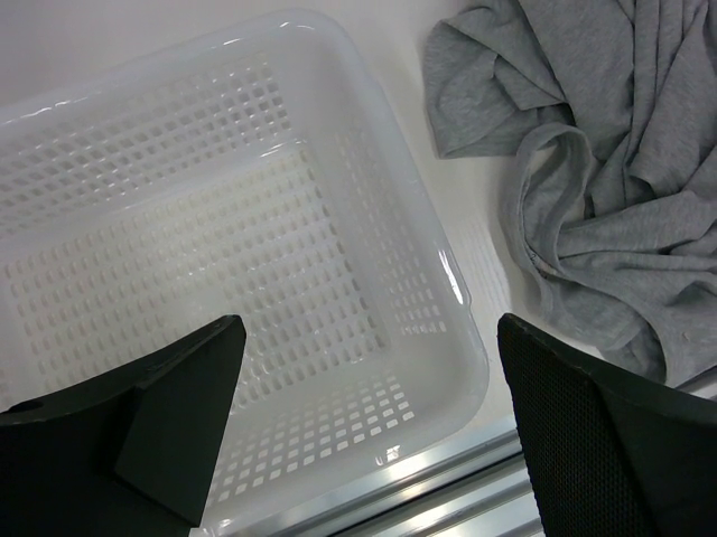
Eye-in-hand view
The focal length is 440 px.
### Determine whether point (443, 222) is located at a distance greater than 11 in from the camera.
yes

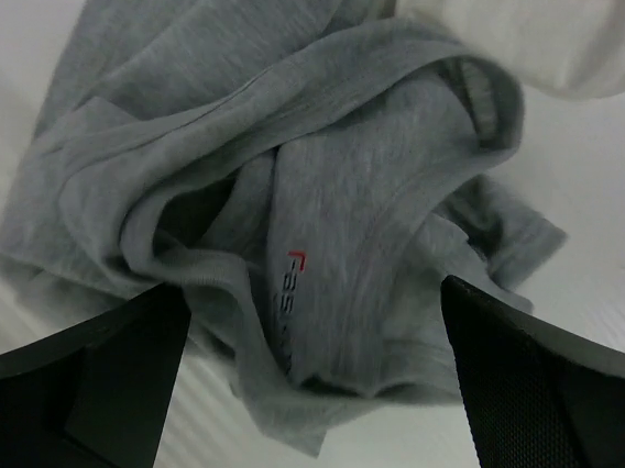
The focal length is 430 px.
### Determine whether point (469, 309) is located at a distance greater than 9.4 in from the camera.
no

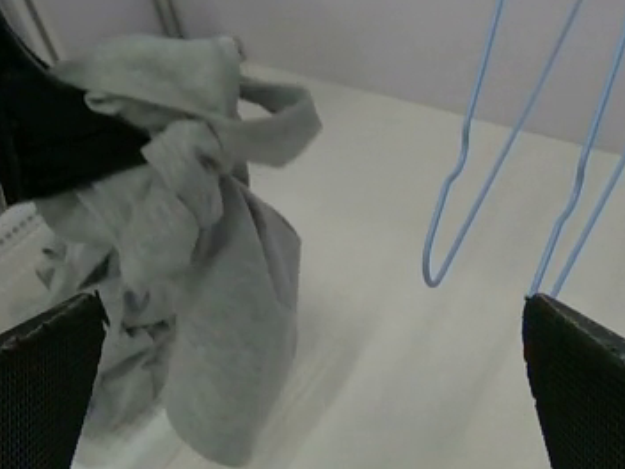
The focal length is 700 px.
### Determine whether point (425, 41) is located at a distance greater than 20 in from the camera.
yes

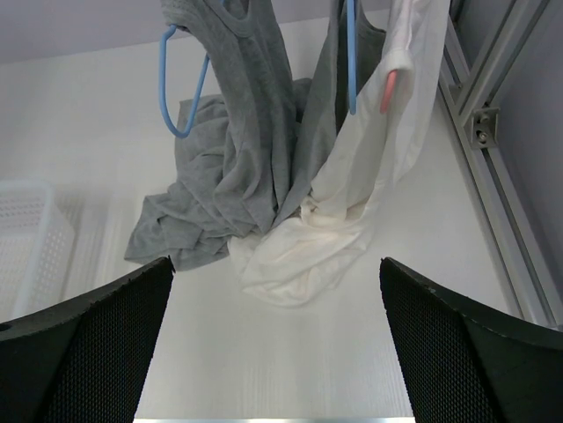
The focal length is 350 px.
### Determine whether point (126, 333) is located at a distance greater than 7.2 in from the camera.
no

